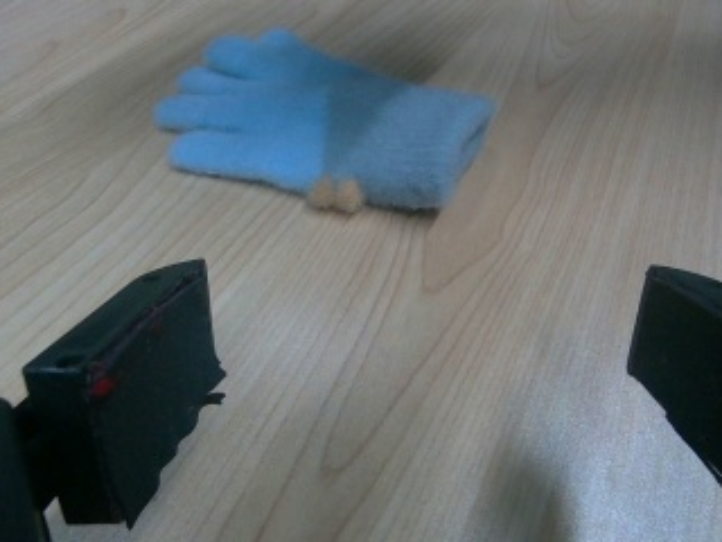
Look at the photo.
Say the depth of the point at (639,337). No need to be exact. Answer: Around 9 centimetres
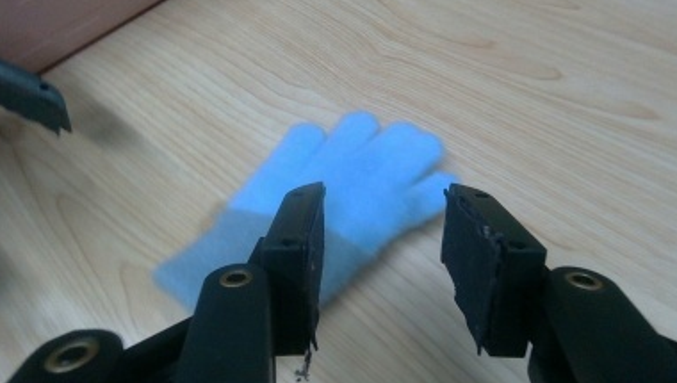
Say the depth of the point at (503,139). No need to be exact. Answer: Around 19 centimetres
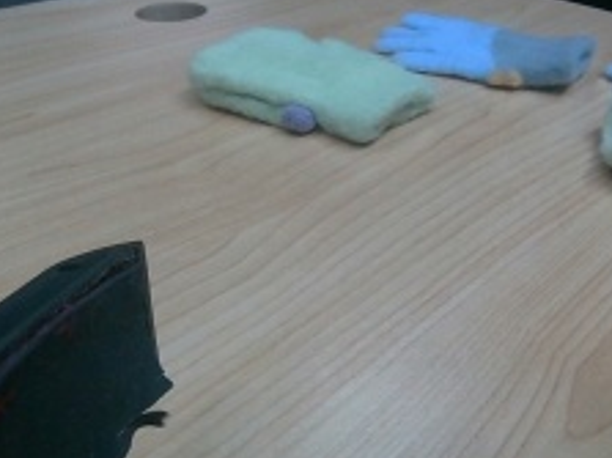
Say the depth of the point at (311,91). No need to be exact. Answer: Around 28 centimetres
